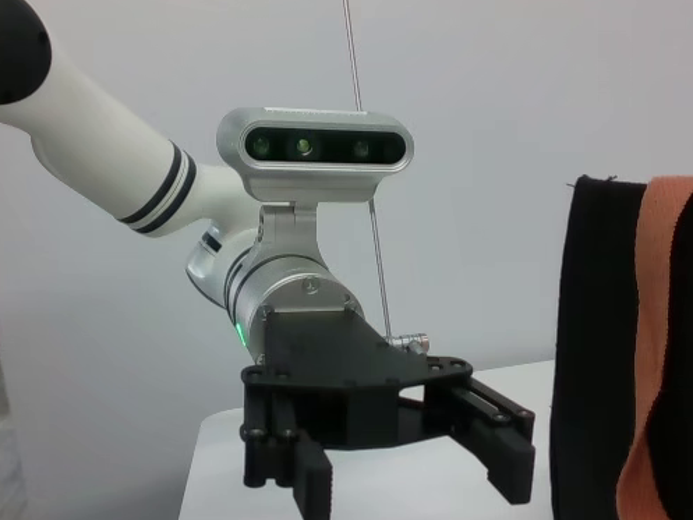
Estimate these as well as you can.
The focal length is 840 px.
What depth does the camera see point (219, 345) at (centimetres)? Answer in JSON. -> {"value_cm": 80.7}
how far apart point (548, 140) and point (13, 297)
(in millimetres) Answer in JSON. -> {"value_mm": 520}
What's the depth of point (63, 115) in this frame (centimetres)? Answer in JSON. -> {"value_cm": 41.8}
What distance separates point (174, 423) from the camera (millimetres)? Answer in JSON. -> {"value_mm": 816}
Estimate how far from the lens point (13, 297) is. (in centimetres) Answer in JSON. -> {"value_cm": 78.0}
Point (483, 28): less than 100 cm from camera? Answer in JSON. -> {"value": true}
